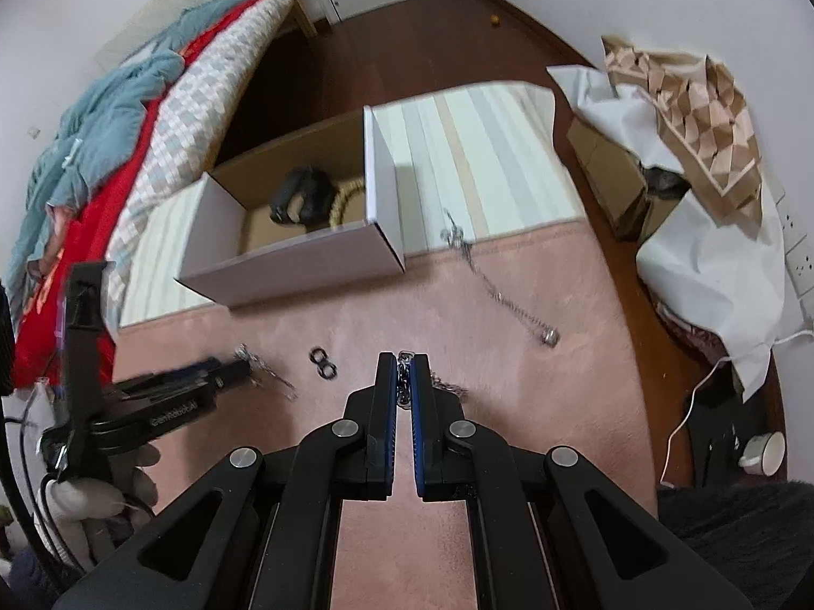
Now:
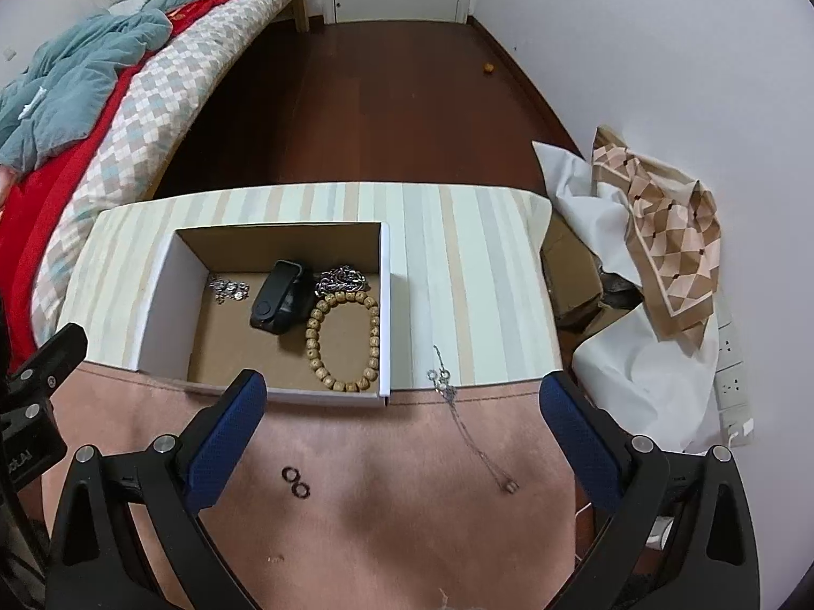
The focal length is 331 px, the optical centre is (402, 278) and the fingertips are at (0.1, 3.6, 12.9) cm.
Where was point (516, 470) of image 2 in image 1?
[553, 320]
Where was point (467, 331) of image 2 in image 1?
[474, 193]
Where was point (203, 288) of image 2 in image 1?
[241, 223]
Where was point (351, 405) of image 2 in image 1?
[369, 274]
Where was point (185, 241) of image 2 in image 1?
[217, 180]
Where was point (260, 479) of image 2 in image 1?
[289, 367]
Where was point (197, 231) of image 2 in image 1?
[224, 167]
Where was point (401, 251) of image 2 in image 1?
[405, 145]
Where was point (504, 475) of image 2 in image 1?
[540, 326]
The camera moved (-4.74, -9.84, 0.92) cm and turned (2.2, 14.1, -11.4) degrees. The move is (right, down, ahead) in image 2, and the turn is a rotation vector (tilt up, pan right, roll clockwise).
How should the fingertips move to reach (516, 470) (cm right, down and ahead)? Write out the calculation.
In image 1: (553, 320)
Lens distortion: too large to triangulate
Depth by eye ≈ 21.3 cm
Right of the camera ≈ 8.8 cm
Down from the camera ≈ 14.9 cm
From the fingertips = (right, down, depth) − fingertips = (8.8, 14.9, 21.3) − (0.1, 3.6, 12.9) = (8.7, 11.3, 8.4) cm
Between the fingers? no
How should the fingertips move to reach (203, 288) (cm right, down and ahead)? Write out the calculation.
In image 1: (241, 223)
Lens distortion: too large to triangulate
Depth by eye ≈ 26.6 cm
Right of the camera ≈ -18.4 cm
Down from the camera ≈ 0.9 cm
From the fingertips = (right, down, depth) − fingertips = (-18.4, 0.9, 26.6) − (0.1, 3.6, 12.9) = (-18.5, -2.7, 13.7) cm
Between the fingers? no
